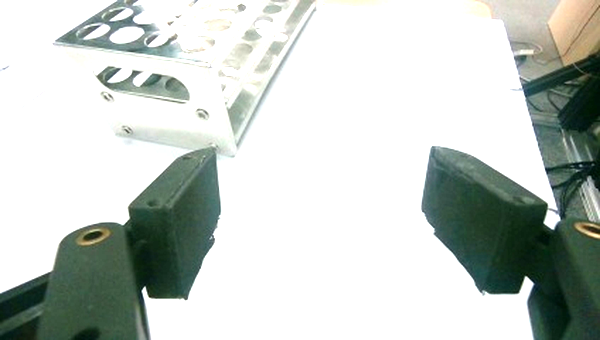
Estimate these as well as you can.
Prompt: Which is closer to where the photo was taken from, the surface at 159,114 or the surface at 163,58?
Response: the surface at 163,58

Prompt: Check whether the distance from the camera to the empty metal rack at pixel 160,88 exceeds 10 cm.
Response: yep

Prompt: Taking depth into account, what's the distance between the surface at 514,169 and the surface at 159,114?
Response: 23.6 cm

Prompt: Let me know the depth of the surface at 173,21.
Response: 19.0 cm

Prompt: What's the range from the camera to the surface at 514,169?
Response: 20.1 cm

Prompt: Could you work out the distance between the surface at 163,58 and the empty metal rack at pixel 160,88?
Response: 2.6 cm

